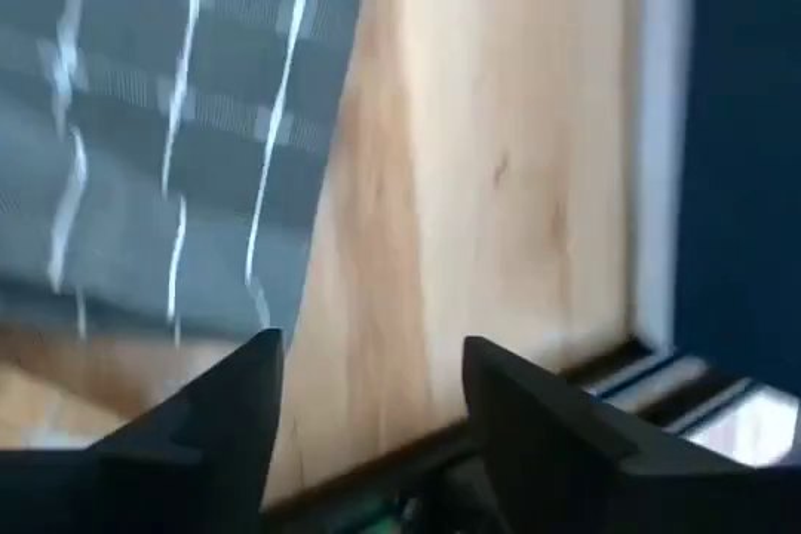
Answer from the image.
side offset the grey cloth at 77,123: 80 millimeters left
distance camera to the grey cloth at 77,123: 129 millimeters
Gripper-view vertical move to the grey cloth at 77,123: up
